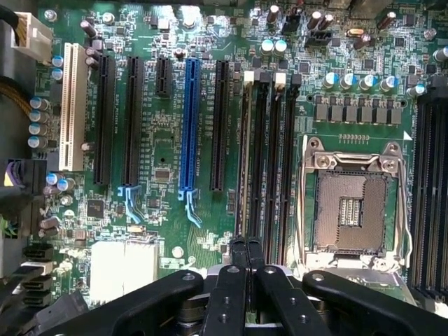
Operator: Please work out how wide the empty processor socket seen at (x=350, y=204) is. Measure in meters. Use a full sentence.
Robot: The width across the empty processor socket seen at (x=350, y=204) works out to 0.048 m.
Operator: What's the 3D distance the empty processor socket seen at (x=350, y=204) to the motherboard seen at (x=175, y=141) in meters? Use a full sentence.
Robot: The distance separating the empty processor socket seen at (x=350, y=204) and the motherboard seen at (x=175, y=141) is roughly 0.132 m.
